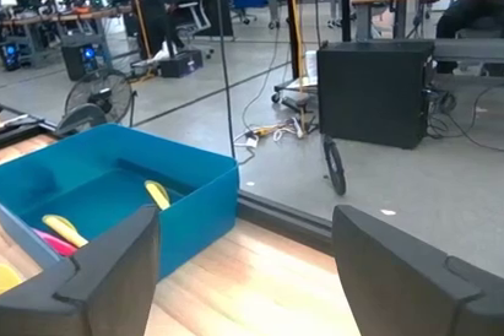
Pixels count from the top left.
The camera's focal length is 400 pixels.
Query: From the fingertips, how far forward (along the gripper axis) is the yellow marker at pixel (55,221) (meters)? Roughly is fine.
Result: Roughly 0.28 meters.
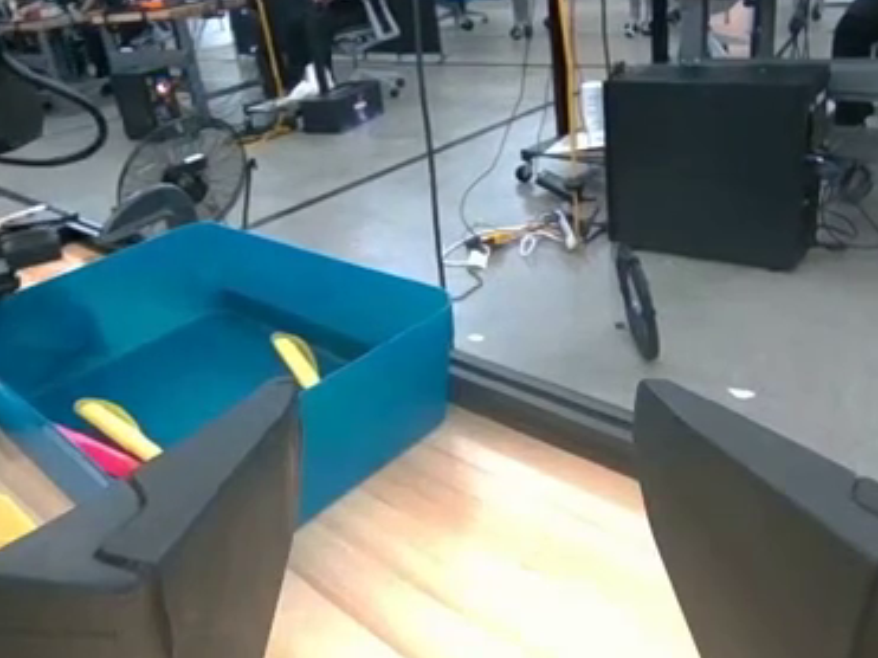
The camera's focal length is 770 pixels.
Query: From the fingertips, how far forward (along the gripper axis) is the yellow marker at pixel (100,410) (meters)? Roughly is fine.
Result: Roughly 0.28 meters.
